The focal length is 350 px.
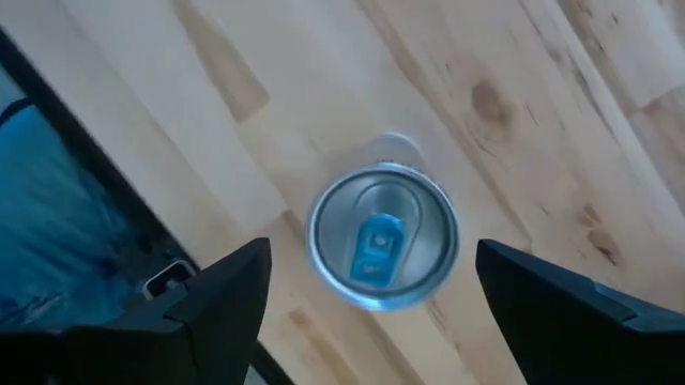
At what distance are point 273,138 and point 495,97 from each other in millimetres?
155

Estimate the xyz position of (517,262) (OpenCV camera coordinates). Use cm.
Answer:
(4.2, 1.7, 8.6)

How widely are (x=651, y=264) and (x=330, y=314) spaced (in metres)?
0.236

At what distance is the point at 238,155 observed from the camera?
0.258 m

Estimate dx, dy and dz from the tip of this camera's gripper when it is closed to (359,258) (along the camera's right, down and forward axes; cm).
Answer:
(-0.7, 0.4, 1.2)

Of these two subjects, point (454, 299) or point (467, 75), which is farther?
point (454, 299)

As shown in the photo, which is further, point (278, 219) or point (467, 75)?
point (278, 219)

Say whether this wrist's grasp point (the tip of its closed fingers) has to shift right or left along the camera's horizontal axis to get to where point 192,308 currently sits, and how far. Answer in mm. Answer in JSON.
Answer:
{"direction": "left", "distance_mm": 39}

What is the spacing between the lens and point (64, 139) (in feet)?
0.880

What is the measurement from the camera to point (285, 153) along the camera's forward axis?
0.833 feet

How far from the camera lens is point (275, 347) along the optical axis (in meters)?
0.293

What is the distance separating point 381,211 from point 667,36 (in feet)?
0.750

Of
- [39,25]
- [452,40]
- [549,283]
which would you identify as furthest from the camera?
[39,25]

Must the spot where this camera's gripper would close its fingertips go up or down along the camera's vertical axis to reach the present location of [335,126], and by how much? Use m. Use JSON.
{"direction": "up", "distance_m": 0.066}

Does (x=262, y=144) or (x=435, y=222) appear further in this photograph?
(x=262, y=144)

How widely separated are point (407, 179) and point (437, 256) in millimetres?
28

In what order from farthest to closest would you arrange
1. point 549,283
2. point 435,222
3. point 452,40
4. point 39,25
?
point 39,25, point 452,40, point 435,222, point 549,283

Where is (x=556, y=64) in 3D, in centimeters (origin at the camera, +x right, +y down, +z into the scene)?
(13.2, -8.3, 22.0)

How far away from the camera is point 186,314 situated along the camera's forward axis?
6.0cm

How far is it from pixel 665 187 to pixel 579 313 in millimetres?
235

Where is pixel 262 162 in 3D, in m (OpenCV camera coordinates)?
(-0.064, -0.024, 0.257)

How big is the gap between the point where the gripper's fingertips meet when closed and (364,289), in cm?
2.1

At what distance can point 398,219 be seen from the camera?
0.117 meters

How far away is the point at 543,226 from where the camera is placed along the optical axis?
245 mm

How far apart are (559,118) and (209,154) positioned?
24.6cm

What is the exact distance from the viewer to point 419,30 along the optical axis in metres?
0.225

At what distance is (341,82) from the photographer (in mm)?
238
